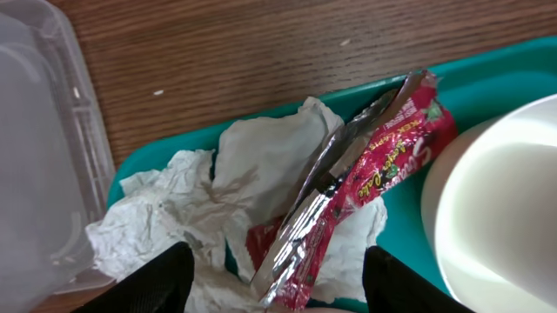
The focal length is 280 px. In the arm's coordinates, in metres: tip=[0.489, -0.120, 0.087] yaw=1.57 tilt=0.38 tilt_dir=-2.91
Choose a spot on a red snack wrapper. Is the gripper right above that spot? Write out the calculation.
Red snack wrapper: at (365, 182)
Where the gripper would land: (286, 218)
Error right in the image: about 0.039 m
Error up in the image: about 0.018 m
Image right, in the arm's axes = (cos(yaw), sin(yaw)) = (cos(1.57), sin(1.57)) = (0.001, 1.000)
Image up, in the arm's axes = (-sin(yaw), cos(yaw)) = (-1.000, 0.001)
Move = error right * image right + error up * image up = 0.039 * (0.001, 1.000) + 0.018 * (-1.000, 0.001) = (-0.018, 0.039) m
Target = tip + move = (0.489, -0.120) + (-0.018, 0.039) = (0.471, -0.081) m
Length of the move = sqrt((-0.018)^2 + 0.039^2) = 0.043 m
Lined up (within 0.02 m)? 0.043 >= 0.02, so no
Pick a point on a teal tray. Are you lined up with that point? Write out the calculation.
Teal tray: at (487, 78)
Where the gripper would land: (286, 218)
Error right in the image: about 0.111 m
Error up in the image: about 0.073 m
Image right, in the arm's axes = (cos(yaw), sin(yaw)) = (cos(1.57), sin(1.57)) = (0.001, 1.000)
Image up, in the arm's axes = (-sin(yaw), cos(yaw)) = (-1.000, 0.001)
Move = error right * image right + error up * image up = 0.111 * (0.001, 1.000) + 0.073 * (-1.000, 0.001) = (-0.073, 0.111) m
Target = tip + move = (0.489, -0.120) + (-0.073, 0.111) = (0.416, -0.009) m
Length of the move = sqrt((-0.073)^2 + 0.111^2) = 0.133 m
Lined up (within 0.02 m)? 0.133 >= 0.02, so no
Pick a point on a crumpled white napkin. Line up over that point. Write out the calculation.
Crumpled white napkin: at (252, 165)
Where the gripper would land: (286, 218)
Error right in the image: about -0.019 m
Error up in the image: about 0.024 m
Image right, in the arm's axes = (cos(yaw), sin(yaw)) = (cos(1.57), sin(1.57)) = (0.001, 1.000)
Image up, in the arm's axes = (-sin(yaw), cos(yaw)) = (-1.000, 0.001)
Move = error right * image right + error up * image up = -0.019 * (0.001, 1.000) + 0.024 * (-1.000, 0.001) = (-0.024, -0.019) m
Target = tip + move = (0.489, -0.120) + (-0.024, -0.019) = (0.465, -0.139) m
Length of the move = sqrt((-0.024)^2 + (-0.019)^2) = 0.031 m
Already lined up (within 0.02 m)? 0.031 >= 0.02, so no
